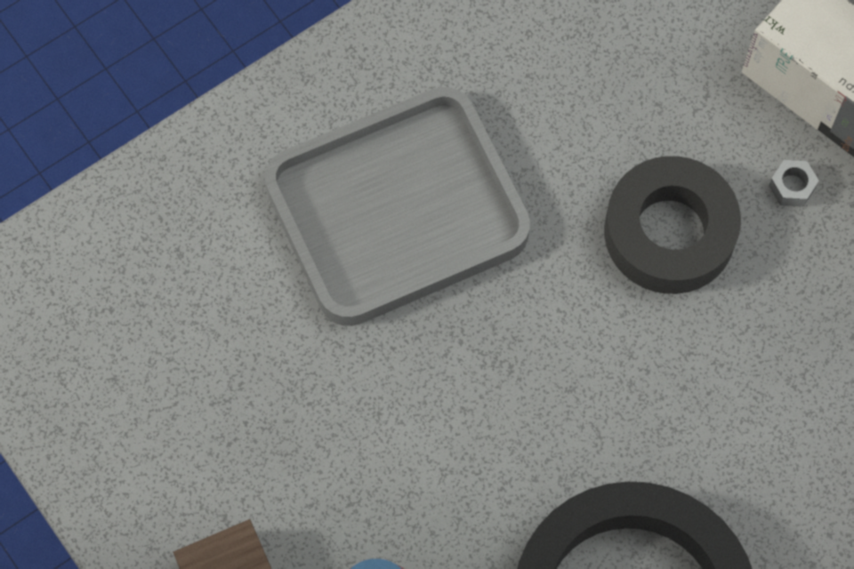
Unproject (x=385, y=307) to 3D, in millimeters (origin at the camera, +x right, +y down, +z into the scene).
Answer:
(-19, 10, 1086)

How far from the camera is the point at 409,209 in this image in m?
1.108

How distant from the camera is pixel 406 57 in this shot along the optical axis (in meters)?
1.139

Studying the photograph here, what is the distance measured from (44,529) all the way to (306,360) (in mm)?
868

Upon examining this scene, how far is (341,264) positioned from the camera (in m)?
1.099

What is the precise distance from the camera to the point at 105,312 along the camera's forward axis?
1.093 meters

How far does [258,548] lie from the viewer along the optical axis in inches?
40.58

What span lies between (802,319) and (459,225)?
0.544ft

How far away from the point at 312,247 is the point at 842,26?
26.7 centimetres

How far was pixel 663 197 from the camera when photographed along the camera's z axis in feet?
3.642

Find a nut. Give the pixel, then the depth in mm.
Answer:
(799,172), 1114 mm

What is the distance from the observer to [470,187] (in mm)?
1113

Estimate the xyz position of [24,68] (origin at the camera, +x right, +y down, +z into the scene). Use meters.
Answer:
(-0.349, -0.187, 2.040)

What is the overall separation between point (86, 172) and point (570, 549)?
29.1 centimetres

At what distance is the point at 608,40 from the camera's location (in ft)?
3.750
